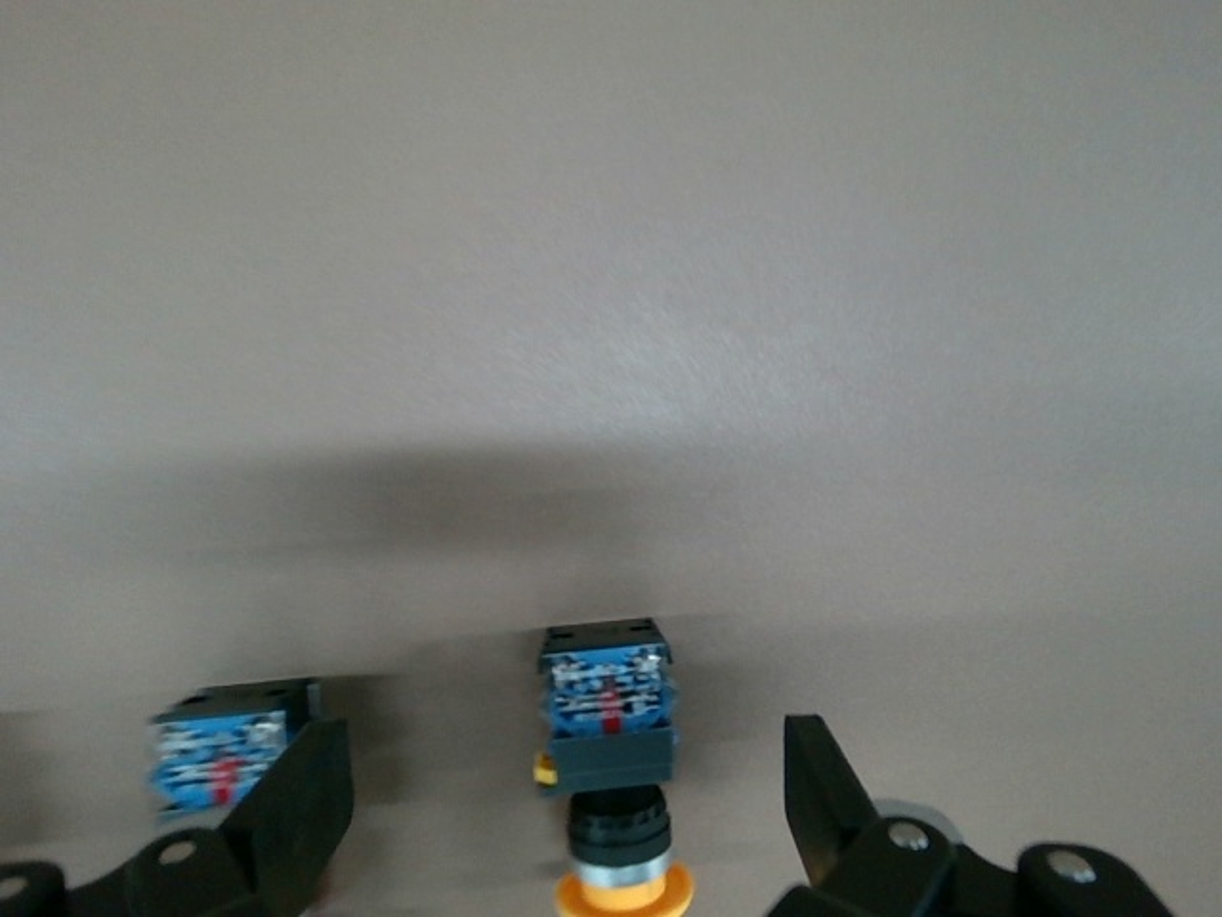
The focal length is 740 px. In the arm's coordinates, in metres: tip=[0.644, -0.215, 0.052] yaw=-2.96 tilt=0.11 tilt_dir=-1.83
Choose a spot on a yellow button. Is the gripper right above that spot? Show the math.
Yellow button: at (613, 736)
Going straight down, the gripper lands at: (568, 687)
Error right in the image ~ 0.012 m
Error up in the image ~ -0.013 m
Image right, in the arm's axes = (cos(yaw), sin(yaw)) = (cos(-2.96), sin(-2.96)) = (-0.984, -0.181)
Image up, in the arm's axes = (-sin(yaw), cos(yaw)) = (0.181, -0.984)
Move = error right * image right + error up * image up = 0.012 * (-0.984, -0.181) + (-0.013) * (0.181, -0.984) = (-0.014, 0.011) m
Goal = tip + move = (0.644, -0.215) + (-0.014, 0.011) = (0.630, -0.204) m
Distance to move = sqrt((-0.014)**2 + 0.011**2) = 0.018 m
Lined up (within 0.02 m)? 0.018 < 0.02, so yes
